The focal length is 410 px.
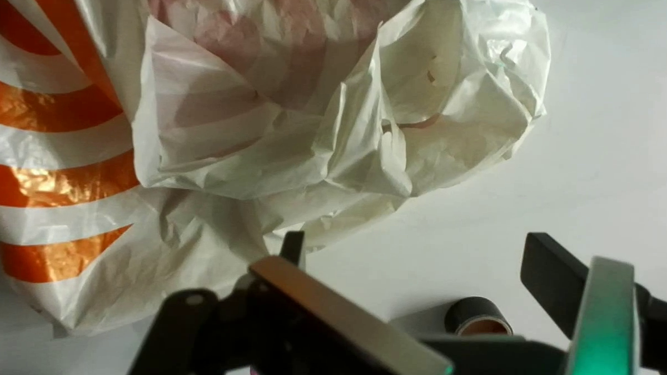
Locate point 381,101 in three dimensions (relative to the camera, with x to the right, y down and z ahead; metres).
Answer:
(0.025, -0.045, 0.210)

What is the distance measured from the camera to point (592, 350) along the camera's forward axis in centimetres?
7.9

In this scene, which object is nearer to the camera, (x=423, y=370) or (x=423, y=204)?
(x=423, y=370)

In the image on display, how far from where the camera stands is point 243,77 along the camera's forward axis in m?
0.278

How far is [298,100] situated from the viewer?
0.933 ft

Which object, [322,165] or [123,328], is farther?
[123,328]

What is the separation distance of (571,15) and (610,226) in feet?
0.524

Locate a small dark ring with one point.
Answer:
(477, 319)

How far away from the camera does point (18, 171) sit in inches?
9.13

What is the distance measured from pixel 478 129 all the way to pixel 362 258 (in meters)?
0.133

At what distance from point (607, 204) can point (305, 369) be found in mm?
304

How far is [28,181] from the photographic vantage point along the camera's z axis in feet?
0.774

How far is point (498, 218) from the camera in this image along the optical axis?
310 millimetres

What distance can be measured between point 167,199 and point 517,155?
25.4 cm

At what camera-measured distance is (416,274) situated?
1.053ft

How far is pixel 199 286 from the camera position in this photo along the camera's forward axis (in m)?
0.263

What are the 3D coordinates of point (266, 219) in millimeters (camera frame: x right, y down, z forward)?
(-44, 21, 269)

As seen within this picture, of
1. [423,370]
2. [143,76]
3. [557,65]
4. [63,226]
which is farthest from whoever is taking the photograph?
[557,65]
